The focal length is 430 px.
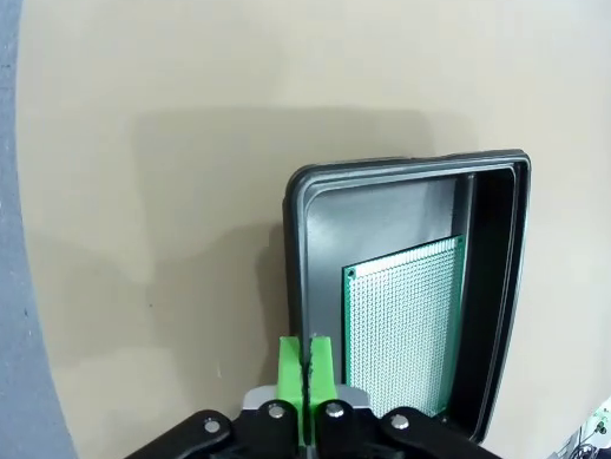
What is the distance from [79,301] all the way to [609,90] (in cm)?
45.6

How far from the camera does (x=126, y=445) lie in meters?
0.161

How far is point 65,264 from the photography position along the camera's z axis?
14.1 centimetres

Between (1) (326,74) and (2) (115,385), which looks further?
(1) (326,74)

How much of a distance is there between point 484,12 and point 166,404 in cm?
27.9

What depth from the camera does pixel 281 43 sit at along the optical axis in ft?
0.555

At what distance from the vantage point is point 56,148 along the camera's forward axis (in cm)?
13.4

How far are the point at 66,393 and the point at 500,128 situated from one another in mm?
275

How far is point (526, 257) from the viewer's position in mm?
276

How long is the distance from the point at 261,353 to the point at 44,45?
0.517 feet

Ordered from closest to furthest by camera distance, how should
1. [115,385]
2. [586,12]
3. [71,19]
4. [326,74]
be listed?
[71,19] → [115,385] → [326,74] → [586,12]

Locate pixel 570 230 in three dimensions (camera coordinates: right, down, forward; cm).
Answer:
(22.0, 0.1, 30.6)

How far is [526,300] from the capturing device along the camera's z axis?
11.23 inches

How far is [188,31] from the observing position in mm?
150

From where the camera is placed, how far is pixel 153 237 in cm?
15.7

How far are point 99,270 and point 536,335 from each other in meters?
0.315

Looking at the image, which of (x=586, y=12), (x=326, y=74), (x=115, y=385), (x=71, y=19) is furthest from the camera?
(x=586, y=12)

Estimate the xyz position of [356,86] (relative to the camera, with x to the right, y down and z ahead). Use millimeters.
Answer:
(24, -67, 190)

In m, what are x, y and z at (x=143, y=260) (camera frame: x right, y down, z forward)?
(-0.063, 0.012, 0.156)

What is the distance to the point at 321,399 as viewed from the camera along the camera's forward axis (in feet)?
0.367

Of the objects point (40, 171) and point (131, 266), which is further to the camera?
point (131, 266)

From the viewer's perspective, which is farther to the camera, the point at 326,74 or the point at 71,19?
the point at 326,74

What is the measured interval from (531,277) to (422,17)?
20.0cm
